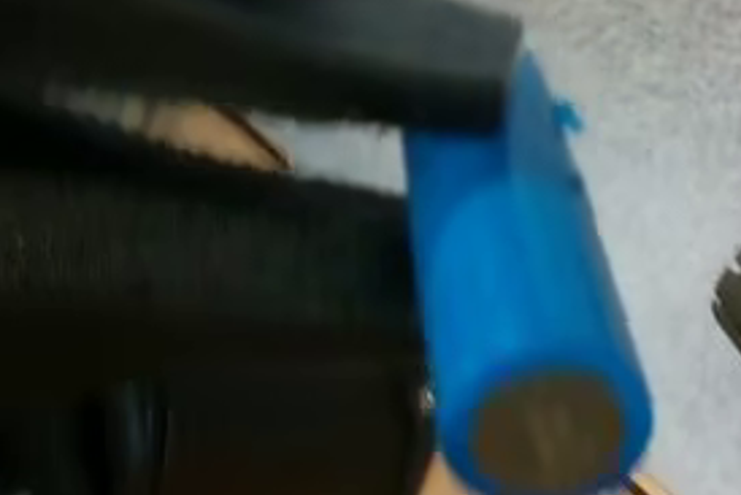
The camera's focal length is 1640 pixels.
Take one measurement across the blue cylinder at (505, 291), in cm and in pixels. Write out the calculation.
Actual size ≈ 1.8 cm
Edges: (422, 315), (607, 263)
Size in pixels = √((607 - 422)² + (315 - 263)²) = 192 px
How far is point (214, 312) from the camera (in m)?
0.174
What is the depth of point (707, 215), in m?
0.406
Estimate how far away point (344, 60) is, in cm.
16.6
